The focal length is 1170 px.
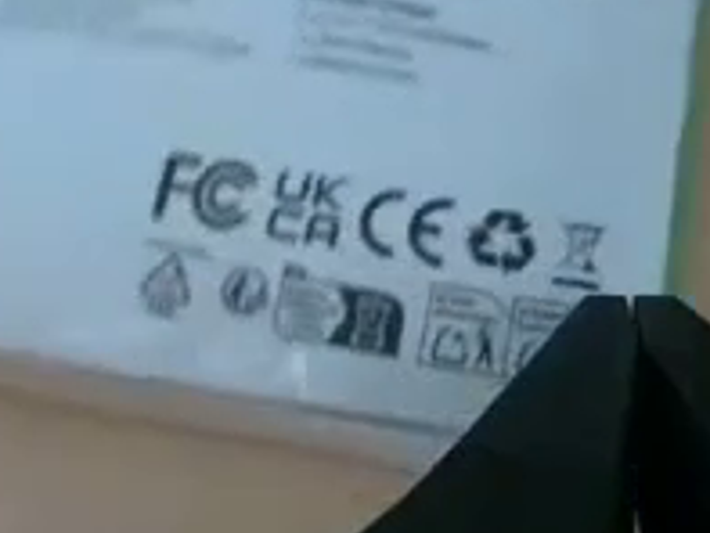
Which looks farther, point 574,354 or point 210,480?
point 210,480

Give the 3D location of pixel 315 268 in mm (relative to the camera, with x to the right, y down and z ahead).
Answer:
(-3, 0, 109)

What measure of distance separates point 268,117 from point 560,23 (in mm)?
31

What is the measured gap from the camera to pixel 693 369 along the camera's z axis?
0.281 feet

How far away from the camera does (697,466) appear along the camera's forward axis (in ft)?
0.256

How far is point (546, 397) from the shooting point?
0.083 meters

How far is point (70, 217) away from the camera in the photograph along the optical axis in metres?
0.112

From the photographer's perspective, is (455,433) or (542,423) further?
(455,433)

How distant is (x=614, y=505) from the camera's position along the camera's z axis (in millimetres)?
68

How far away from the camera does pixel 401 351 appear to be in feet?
0.348

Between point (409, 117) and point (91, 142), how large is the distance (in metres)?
0.030

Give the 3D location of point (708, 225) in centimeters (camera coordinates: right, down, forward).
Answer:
(3.8, -0.4, 12.2)

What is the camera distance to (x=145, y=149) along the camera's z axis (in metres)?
0.114

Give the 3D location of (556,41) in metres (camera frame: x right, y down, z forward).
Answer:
(0.021, -0.023, 0.115)

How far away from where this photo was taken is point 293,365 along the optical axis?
4.18 inches

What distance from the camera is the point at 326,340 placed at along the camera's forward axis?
0.107 meters

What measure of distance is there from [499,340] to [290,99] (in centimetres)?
3.1

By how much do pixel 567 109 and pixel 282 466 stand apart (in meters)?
0.046

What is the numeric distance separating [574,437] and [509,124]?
0.144 ft
